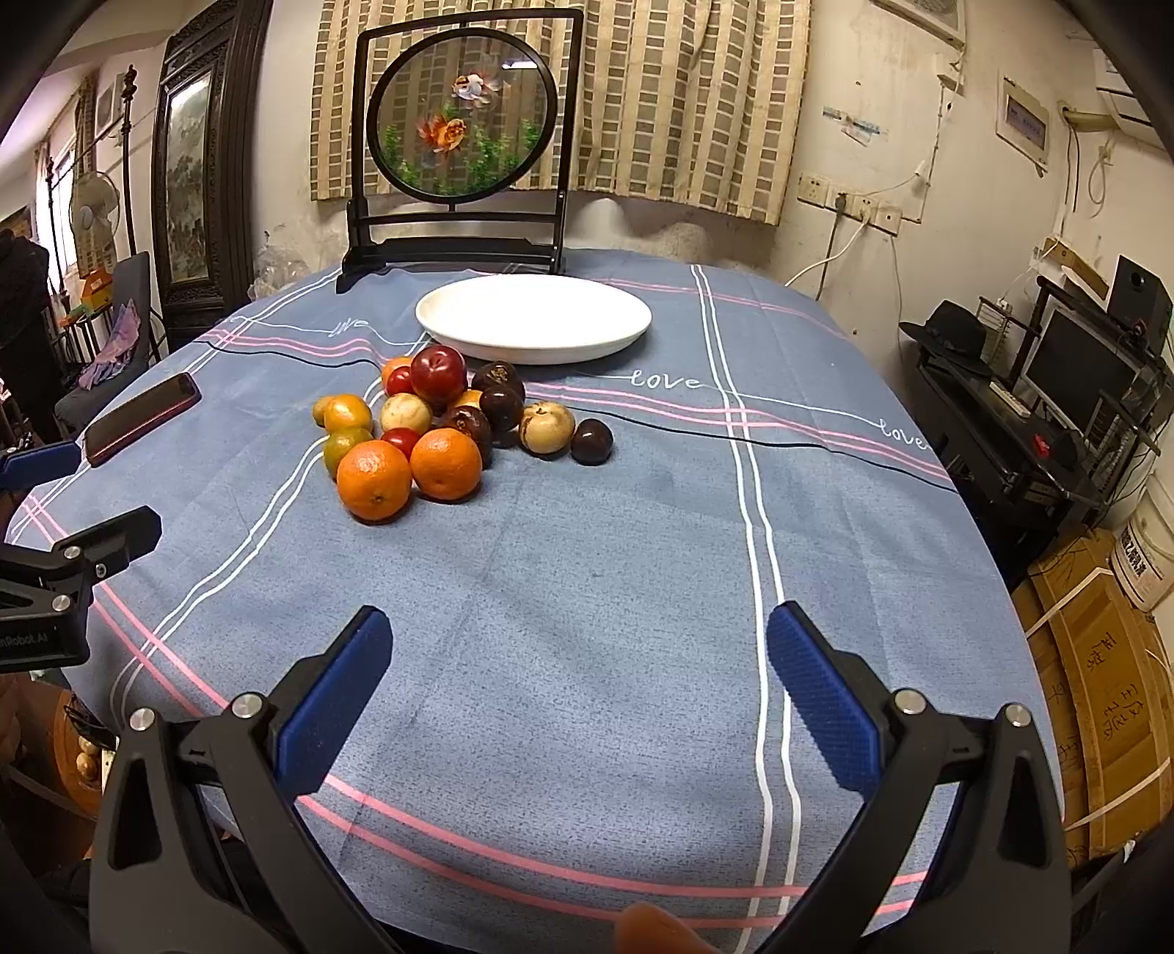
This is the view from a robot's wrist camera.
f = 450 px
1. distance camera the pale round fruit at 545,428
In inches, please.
11.8in
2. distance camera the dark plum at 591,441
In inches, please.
11.9in
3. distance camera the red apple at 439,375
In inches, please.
11.4in
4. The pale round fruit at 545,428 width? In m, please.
0.035m
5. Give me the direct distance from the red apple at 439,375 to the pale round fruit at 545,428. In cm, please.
8.2cm
